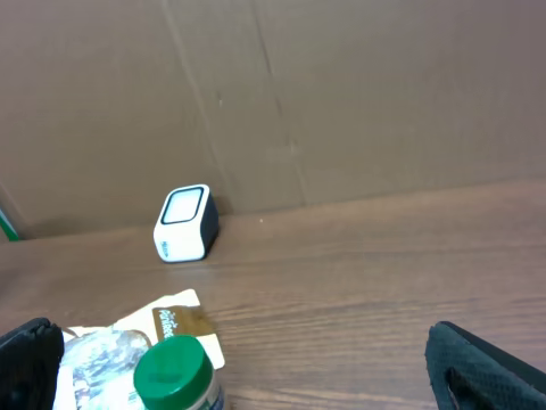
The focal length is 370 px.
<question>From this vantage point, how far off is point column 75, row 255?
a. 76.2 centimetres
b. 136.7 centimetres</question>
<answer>a</answer>
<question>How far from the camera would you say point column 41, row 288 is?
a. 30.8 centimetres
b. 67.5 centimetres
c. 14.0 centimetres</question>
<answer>b</answer>
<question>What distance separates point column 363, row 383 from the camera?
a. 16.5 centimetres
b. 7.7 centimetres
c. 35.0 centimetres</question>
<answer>c</answer>
